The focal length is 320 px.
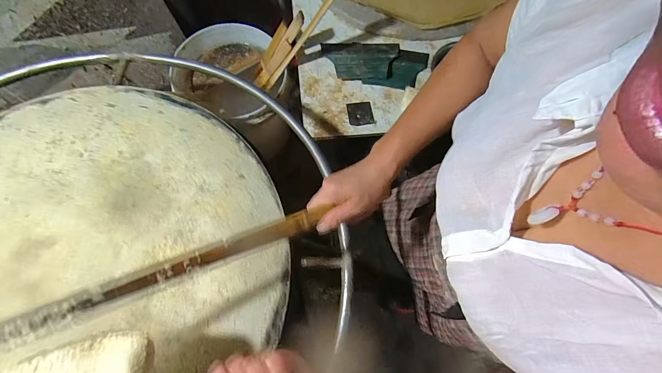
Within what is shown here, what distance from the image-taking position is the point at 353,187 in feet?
1.35

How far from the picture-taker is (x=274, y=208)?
51.9cm

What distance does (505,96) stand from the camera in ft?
0.96

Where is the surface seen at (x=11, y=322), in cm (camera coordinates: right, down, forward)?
(-30.3, 12.9, 30.7)

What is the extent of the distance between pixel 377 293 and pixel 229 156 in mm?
902

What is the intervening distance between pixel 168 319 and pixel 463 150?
45.5 centimetres

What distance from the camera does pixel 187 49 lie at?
83.9 centimetres

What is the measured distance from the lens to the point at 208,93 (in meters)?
0.84

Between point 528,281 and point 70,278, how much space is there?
0.59 metres

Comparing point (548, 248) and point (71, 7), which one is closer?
point (548, 248)

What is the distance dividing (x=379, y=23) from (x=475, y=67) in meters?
0.53

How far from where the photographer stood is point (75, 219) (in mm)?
507

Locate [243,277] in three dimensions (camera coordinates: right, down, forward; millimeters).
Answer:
(-133, 138, 489)

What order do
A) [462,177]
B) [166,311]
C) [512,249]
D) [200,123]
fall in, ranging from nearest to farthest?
[512,249] → [462,177] → [166,311] → [200,123]

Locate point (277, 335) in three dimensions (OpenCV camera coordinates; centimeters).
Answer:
(-7.8, 21.5, 46.8)

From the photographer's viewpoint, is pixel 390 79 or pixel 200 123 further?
pixel 390 79

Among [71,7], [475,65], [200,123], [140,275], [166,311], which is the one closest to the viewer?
[140,275]

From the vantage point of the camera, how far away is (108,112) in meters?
0.57

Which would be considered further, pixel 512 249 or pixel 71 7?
pixel 71 7

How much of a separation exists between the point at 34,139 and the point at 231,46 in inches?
20.23

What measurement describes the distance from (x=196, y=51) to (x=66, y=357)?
75.5 centimetres

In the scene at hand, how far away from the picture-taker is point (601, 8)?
210mm

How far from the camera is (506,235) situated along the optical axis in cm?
26.2
